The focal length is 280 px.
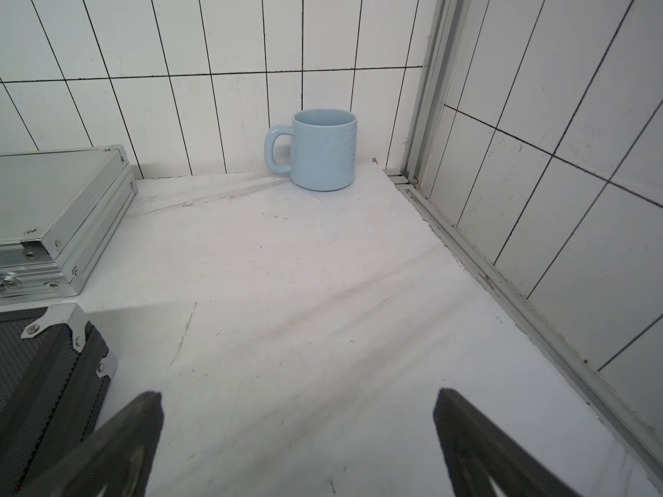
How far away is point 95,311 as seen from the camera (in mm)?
226

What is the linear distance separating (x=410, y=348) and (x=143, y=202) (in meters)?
0.384

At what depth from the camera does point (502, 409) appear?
206 millimetres

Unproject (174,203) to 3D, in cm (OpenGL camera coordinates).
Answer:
(-22.3, 5.9, -36.9)

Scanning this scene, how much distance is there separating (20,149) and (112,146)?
167mm

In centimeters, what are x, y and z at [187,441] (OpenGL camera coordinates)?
(-9.0, -11.2, -16.3)

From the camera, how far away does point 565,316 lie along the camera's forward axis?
0.307 m

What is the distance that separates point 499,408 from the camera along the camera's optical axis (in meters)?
0.206

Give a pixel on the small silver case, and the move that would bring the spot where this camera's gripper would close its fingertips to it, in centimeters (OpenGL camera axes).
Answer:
[8, 202], offset (-29.8, 9.2, -13.5)

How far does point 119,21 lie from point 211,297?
1.134 feet

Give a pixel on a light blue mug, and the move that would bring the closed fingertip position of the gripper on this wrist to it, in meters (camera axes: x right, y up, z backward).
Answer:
(324, 148), offset (-0.001, 0.176, -0.281)

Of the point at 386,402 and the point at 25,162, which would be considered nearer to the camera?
the point at 386,402

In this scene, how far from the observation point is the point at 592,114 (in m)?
0.270

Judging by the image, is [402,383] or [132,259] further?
[132,259]

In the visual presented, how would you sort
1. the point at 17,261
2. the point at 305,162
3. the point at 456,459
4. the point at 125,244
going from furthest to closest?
the point at 305,162 → the point at 125,244 → the point at 17,261 → the point at 456,459

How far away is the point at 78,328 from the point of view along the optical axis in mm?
152

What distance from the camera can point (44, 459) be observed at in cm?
11.8

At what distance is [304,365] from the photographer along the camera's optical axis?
211 mm

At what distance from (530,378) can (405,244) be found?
15.8cm
